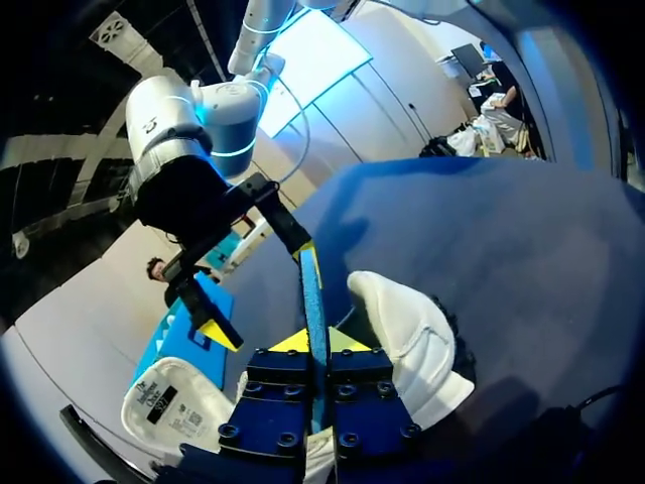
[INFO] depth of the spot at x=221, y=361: 37 cm.
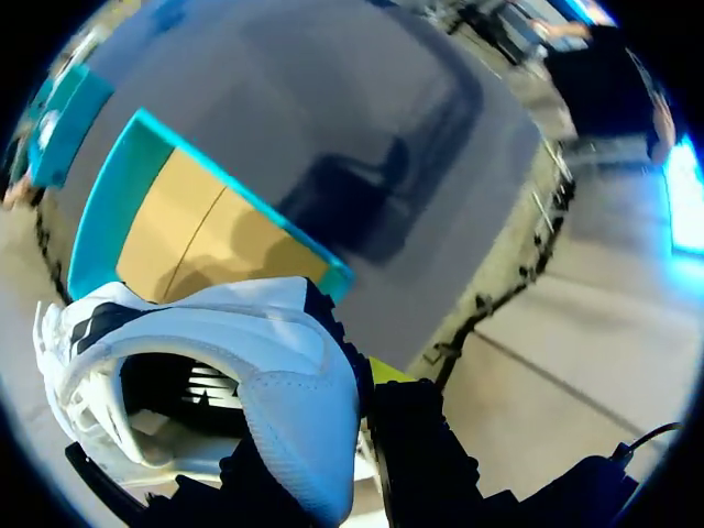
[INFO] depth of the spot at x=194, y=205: 31 cm.
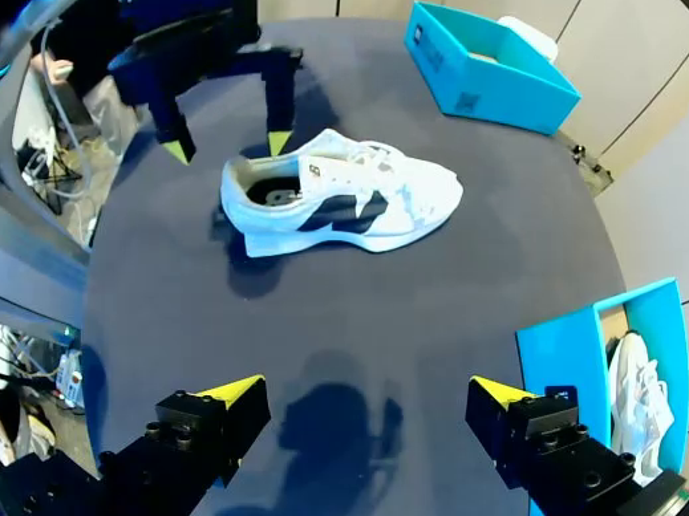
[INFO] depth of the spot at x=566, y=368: 21 cm.
